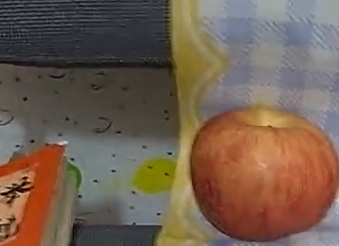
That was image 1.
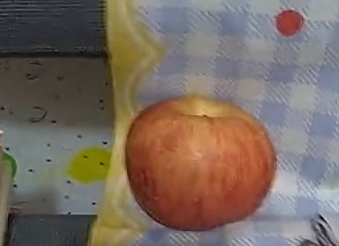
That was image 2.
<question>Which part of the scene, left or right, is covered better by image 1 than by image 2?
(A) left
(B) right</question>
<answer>A</answer>
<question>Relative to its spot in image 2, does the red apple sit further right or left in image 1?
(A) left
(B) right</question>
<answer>B</answer>
